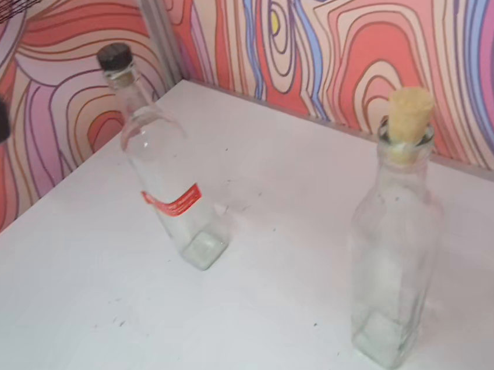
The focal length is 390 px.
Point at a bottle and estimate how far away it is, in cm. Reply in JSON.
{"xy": [154, 139], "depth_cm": 37.9}
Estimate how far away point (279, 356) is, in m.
0.424
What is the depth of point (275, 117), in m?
0.687
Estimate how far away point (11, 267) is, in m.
0.582
